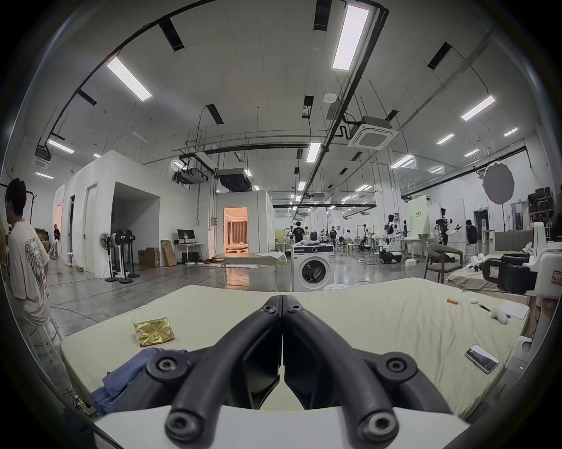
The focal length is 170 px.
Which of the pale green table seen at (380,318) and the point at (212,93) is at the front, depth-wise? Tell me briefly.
The pale green table seen at (380,318) is the nearer one.
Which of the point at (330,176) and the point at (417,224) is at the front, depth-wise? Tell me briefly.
The point at (417,224) is the nearer one.
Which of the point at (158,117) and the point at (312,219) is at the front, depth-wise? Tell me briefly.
The point at (158,117) is the nearer one.
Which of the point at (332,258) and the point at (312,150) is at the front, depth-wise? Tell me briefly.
The point at (332,258) is the nearer one.
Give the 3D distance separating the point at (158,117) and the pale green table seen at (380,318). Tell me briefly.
About 7.72 meters.
